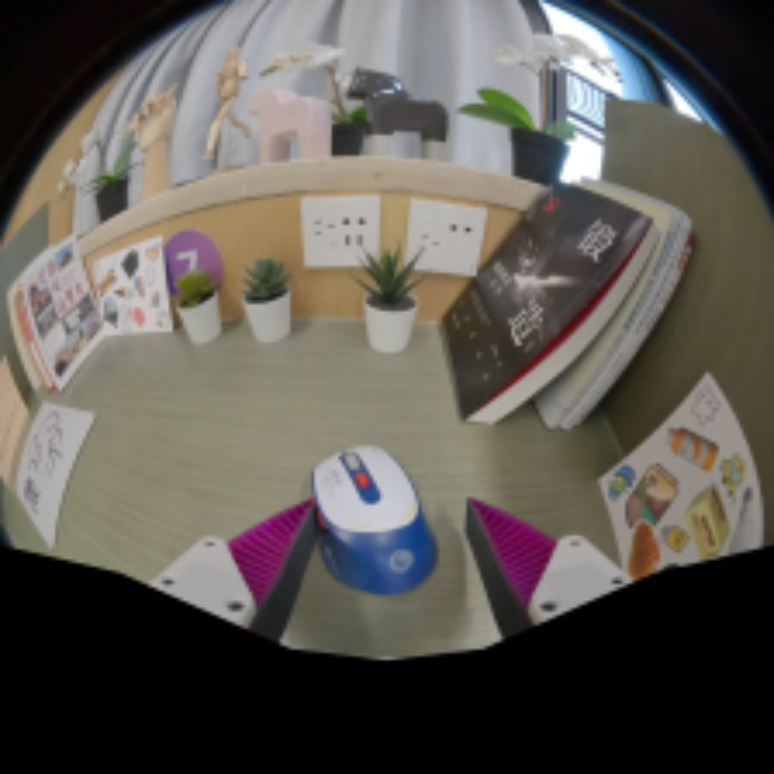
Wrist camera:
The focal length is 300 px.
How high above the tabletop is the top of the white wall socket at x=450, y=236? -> 15.4 cm
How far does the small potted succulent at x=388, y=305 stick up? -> 10.0 cm
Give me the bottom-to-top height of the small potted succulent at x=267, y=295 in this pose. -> 9.1 cm
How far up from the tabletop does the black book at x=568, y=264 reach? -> 20.8 cm
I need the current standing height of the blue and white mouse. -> 3.6 cm
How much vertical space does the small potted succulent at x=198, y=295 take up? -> 8.9 cm
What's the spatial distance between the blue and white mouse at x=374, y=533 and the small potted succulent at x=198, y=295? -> 33.8 cm
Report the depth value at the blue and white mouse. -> 15.7 cm
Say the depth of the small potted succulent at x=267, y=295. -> 31.6 cm
